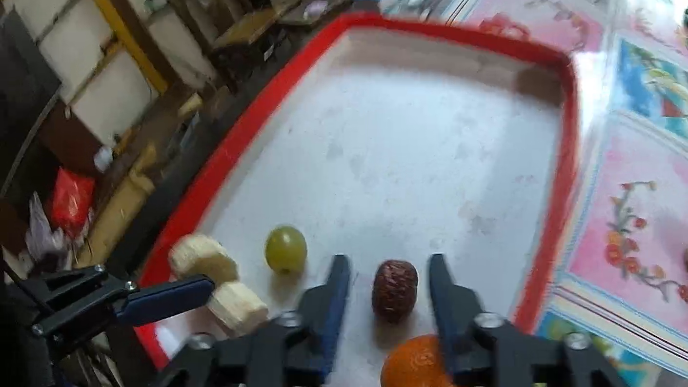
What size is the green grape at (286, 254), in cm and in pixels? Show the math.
True size ~ 2.5 cm
Endpoints: (286, 225), (286, 274)
Size in the image = 274 - 225 = 49 px
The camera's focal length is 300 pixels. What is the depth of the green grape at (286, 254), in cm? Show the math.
Distance = focal length * true size / size in the image = 300 * 2.5 / 49 = 15.3 cm
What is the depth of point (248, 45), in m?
1.09
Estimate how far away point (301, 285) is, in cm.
15.1
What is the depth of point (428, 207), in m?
0.16
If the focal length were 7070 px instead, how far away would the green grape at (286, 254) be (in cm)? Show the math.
Distance = focal length * true size / size in the image = 7070 * 2.5 / 49 = 360.7 cm
